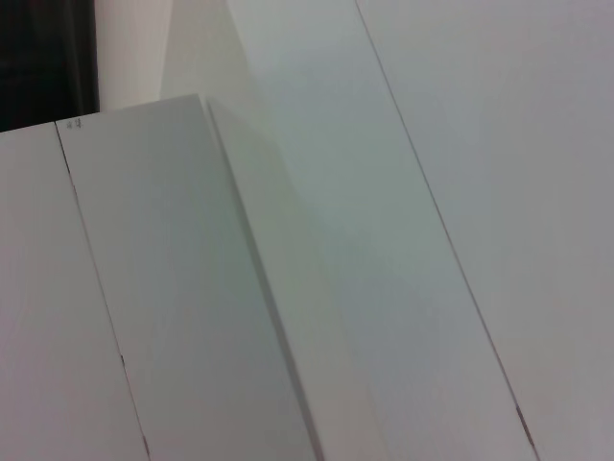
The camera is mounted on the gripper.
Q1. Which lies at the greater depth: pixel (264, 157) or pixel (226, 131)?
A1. Pixel (226, 131)

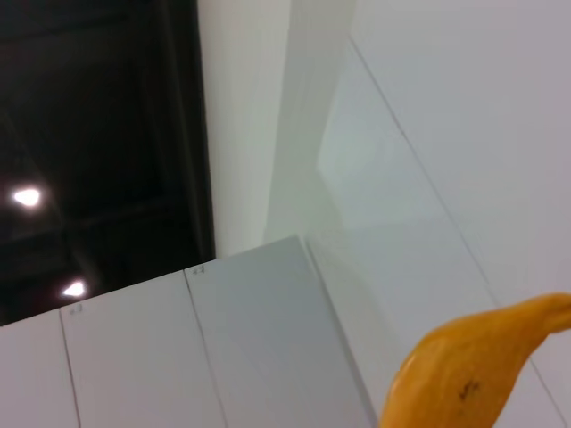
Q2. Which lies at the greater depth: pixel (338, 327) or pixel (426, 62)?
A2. Pixel (338, 327)

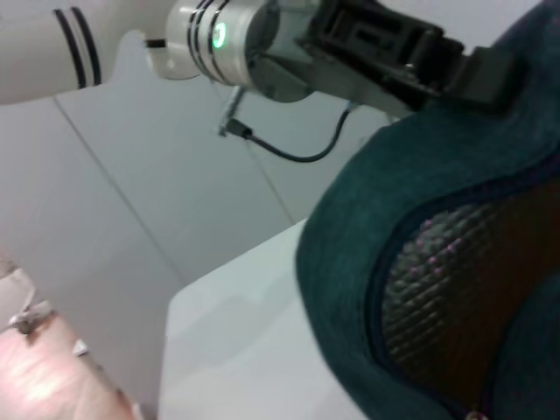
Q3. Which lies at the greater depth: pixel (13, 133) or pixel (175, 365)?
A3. Pixel (13, 133)

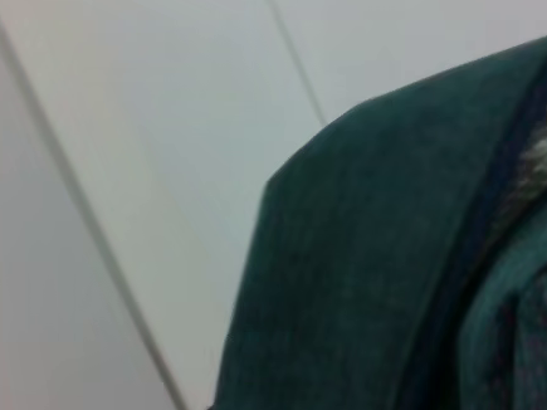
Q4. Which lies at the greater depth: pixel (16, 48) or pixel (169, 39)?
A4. Pixel (16, 48)

